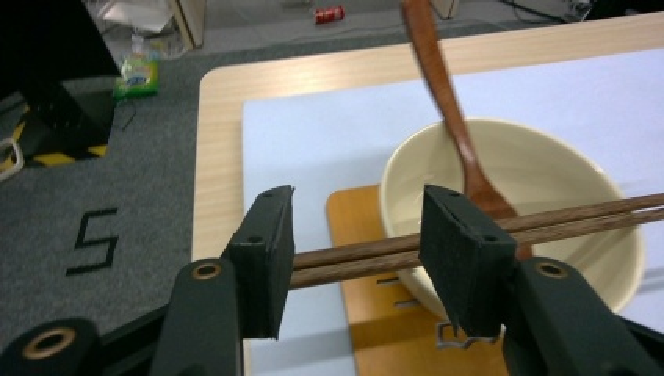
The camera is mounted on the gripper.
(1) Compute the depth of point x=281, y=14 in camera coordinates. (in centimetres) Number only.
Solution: 168.2
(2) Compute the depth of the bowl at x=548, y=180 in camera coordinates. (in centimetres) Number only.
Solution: 19.8
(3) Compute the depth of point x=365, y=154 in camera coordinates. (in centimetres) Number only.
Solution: 27.4
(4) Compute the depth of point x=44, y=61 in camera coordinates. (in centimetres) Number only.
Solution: 103.3
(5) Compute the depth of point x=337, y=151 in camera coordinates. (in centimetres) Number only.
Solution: 27.7
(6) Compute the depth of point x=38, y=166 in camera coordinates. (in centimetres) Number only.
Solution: 110.8
